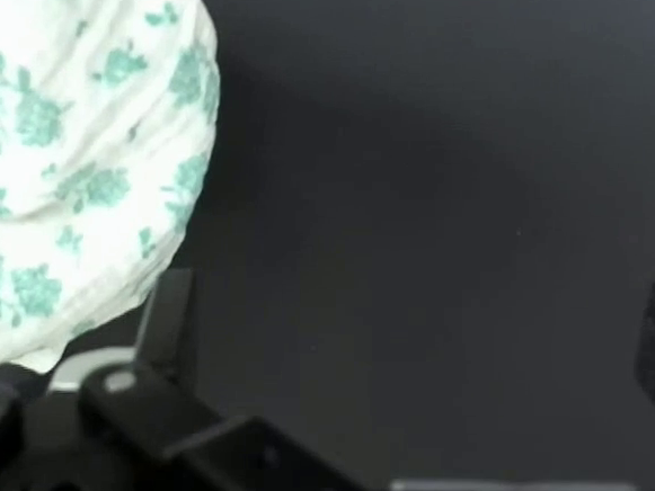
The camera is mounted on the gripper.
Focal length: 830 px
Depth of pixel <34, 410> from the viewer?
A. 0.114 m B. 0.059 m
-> A
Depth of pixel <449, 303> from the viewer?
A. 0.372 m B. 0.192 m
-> A
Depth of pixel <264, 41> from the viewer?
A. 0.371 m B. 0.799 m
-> A
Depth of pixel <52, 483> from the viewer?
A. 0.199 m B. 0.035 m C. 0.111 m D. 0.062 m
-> C
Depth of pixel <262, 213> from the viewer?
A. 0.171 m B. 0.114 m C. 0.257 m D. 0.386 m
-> D
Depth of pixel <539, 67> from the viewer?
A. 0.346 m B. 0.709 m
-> A
